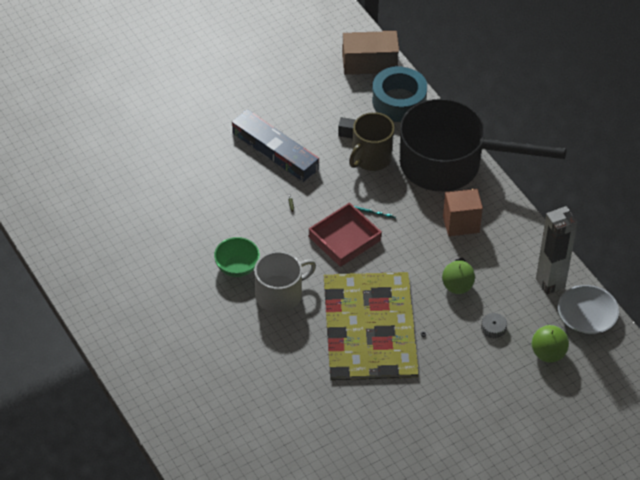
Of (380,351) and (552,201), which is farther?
(552,201)

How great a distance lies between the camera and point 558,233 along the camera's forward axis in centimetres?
356.3

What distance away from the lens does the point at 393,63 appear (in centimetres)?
405.1

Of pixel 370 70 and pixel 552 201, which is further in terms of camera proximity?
pixel 552 201

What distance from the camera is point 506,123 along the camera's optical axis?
5.24 m

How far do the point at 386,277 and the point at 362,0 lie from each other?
154.9 centimetres

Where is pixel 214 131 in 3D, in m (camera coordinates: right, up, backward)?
(-0.218, 0.224, -3.962)

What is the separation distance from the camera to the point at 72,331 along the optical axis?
3.64 m

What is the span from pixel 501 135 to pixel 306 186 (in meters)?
1.45

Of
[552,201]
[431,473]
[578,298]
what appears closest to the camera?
[431,473]

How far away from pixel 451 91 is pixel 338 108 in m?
1.35

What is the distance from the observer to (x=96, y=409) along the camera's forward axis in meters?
4.64

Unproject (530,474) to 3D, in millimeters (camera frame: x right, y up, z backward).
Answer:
(378, -421, -3452)

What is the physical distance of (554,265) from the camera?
3640mm

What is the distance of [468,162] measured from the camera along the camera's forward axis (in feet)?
12.54

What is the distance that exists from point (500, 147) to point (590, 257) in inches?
47.53

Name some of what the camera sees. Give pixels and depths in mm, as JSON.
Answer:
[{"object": "gear", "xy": [494, 325], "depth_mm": 3637}, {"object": "bowl", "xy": [588, 309], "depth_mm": 3682}]

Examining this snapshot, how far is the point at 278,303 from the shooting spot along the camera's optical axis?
3.65m
